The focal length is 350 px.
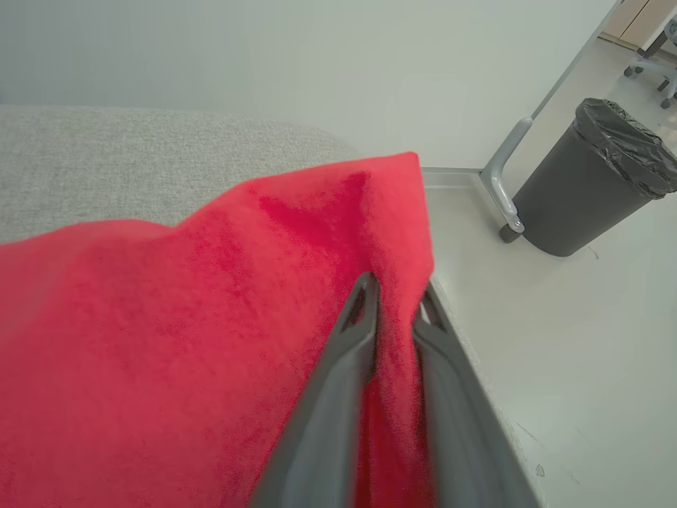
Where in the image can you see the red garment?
[140,339]

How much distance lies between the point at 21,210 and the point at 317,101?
1.624 feet

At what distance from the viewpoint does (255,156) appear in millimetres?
277

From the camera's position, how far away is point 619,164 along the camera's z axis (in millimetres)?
711

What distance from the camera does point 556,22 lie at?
59.7cm

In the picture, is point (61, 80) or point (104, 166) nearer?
point (104, 166)

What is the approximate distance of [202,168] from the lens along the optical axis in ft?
0.829

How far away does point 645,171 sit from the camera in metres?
0.691

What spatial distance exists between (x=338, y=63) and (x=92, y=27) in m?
0.323

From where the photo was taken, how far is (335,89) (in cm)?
59.8

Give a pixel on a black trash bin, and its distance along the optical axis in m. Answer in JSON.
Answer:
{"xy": [598, 183], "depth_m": 0.754}

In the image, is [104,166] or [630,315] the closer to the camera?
[104,166]

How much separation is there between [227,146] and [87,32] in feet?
1.097

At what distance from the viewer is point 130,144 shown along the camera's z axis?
0.818ft

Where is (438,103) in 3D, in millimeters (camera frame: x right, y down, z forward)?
(203, -305, 687)

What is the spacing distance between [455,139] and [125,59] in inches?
25.24

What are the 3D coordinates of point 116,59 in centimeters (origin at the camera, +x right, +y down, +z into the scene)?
(-28.6, -25.3, 47.7)

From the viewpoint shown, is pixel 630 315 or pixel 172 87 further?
pixel 630 315

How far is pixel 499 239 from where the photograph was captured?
90.6cm
